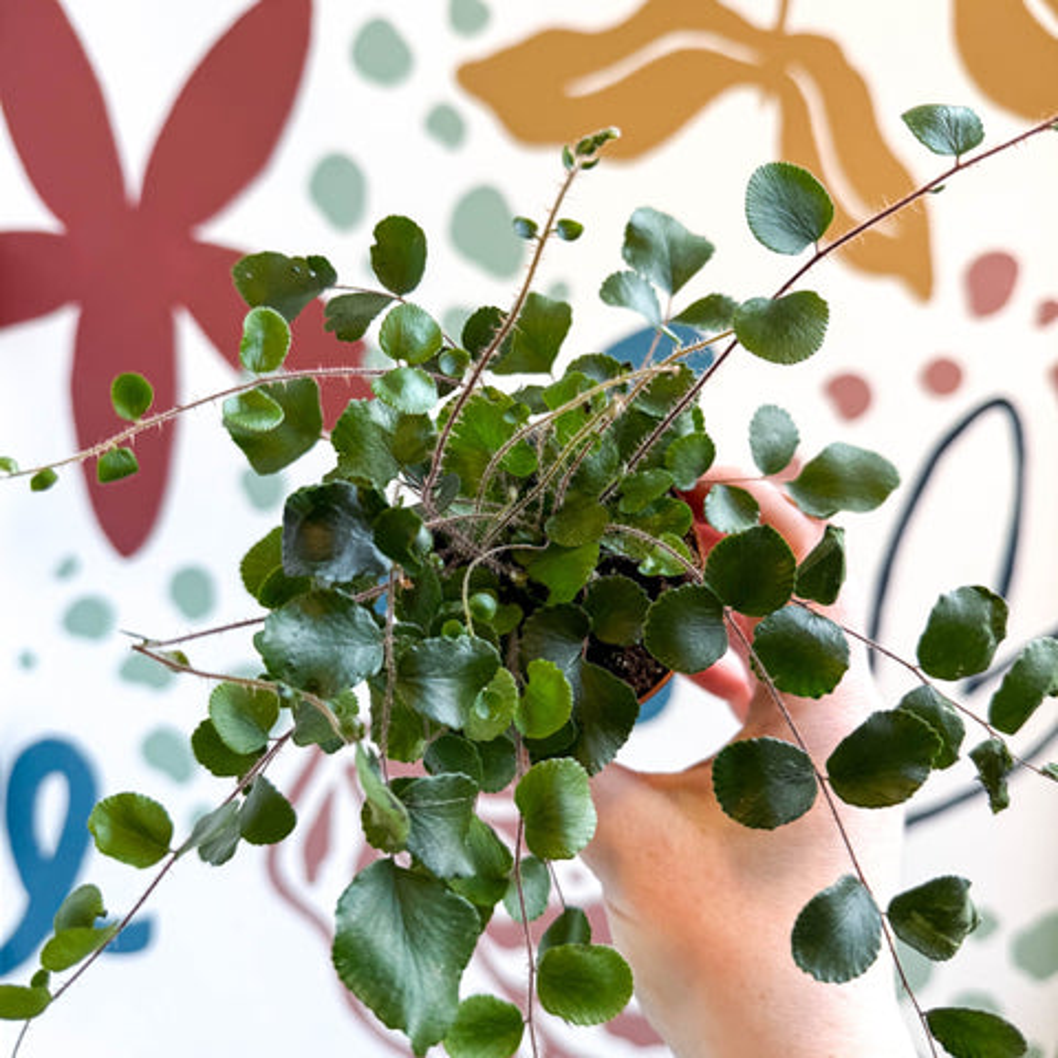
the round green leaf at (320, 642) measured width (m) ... 0.02
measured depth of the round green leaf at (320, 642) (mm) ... 316
